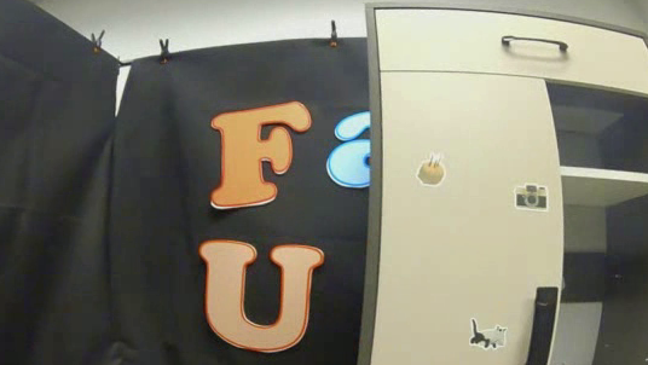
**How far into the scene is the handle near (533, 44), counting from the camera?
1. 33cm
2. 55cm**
2. 55cm

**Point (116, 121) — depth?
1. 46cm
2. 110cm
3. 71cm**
2. 110cm

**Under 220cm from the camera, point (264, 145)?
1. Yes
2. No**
1. Yes

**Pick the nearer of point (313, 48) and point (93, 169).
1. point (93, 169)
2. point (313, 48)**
1. point (93, 169)

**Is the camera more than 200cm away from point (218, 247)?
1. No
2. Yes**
1. No

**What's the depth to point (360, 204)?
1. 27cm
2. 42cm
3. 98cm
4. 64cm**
3. 98cm

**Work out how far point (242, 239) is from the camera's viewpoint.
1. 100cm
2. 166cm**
1. 100cm

